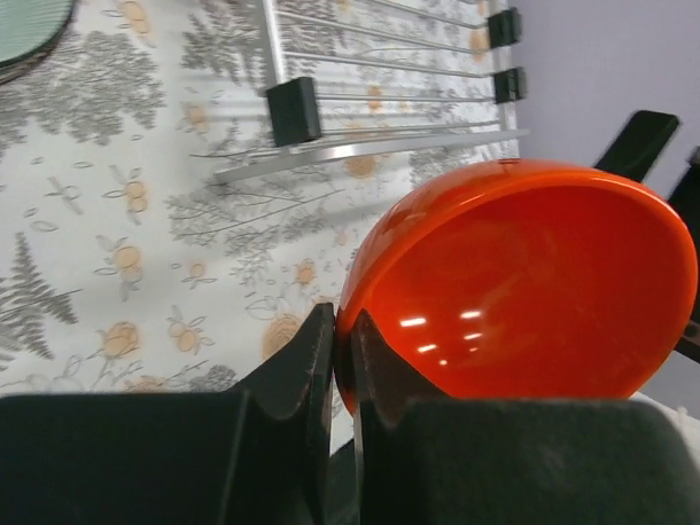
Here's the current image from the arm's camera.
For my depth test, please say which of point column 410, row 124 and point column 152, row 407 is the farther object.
point column 410, row 124

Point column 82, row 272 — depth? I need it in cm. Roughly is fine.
around 22 cm

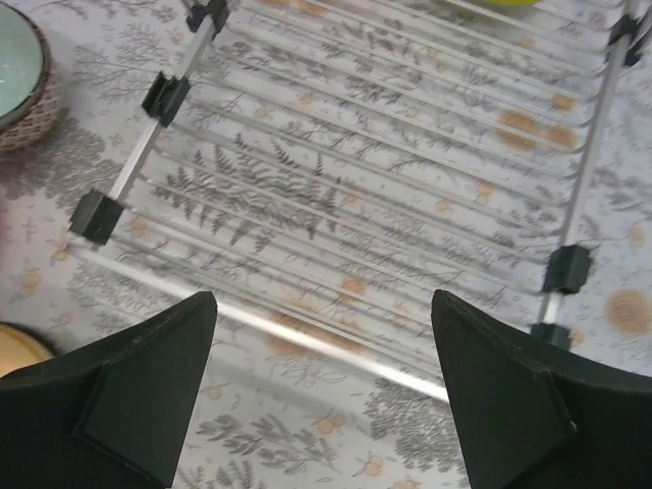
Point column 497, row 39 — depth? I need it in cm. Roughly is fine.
around 37 cm

